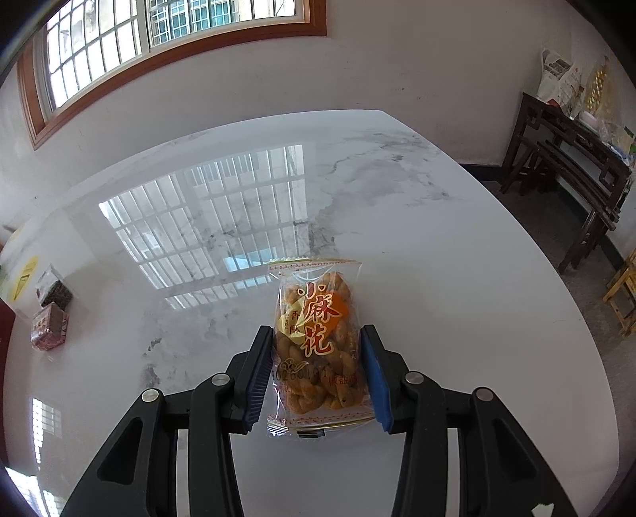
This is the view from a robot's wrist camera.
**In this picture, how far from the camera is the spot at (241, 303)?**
5.7 inches

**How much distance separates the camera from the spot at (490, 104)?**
37.5 inches

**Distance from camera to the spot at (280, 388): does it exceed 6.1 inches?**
no

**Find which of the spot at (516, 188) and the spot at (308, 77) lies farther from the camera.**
the spot at (516, 188)

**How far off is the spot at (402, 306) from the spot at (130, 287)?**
7.9 inches

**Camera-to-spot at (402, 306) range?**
5.5 inches

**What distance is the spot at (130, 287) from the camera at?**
6.0 inches

